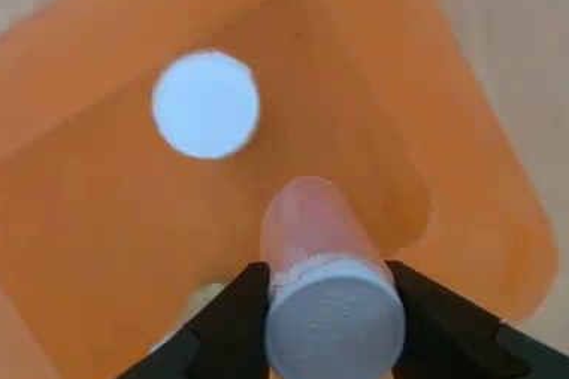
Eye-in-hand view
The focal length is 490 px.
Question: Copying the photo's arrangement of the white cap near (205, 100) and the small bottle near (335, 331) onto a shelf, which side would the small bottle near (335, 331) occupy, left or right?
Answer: Right

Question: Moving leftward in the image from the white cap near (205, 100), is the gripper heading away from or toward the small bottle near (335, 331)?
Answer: Away from

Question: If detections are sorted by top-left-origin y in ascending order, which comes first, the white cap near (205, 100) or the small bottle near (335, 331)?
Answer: The white cap

